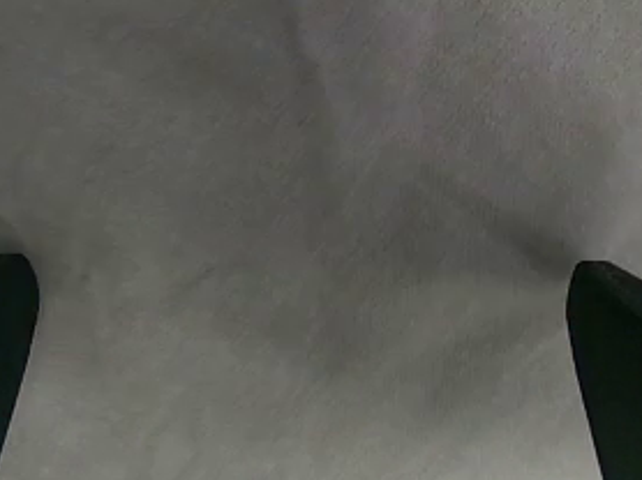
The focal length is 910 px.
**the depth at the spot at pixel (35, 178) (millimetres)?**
The camera is 144 mm from the spot at pixel (35, 178).

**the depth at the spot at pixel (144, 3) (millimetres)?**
The camera is 132 mm from the spot at pixel (144, 3).

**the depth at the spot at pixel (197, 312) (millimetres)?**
The camera is 160 mm from the spot at pixel (197, 312).

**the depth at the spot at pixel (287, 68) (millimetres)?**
The camera is 139 mm from the spot at pixel (287, 68).

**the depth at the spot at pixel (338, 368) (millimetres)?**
The camera is 168 mm from the spot at pixel (338, 368).

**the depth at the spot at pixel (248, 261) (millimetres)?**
The camera is 155 mm from the spot at pixel (248, 261).

